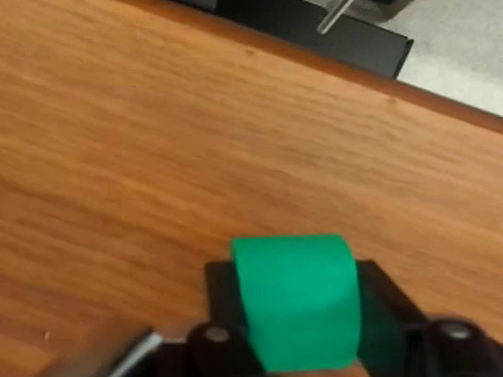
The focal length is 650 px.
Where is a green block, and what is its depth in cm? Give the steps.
Pixel: (299, 291)
Edges: (293, 237), (302, 369)
Apparent span = √((302 - 293)² + (369 - 237)²) = 132 px
True span ≈ 3.3 cm
Depth = focal length × true span / apparent span = 650 × 3.3 / 132 = 16.2 cm
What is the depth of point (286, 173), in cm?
19.6
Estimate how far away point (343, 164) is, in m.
0.20
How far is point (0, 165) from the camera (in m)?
0.20
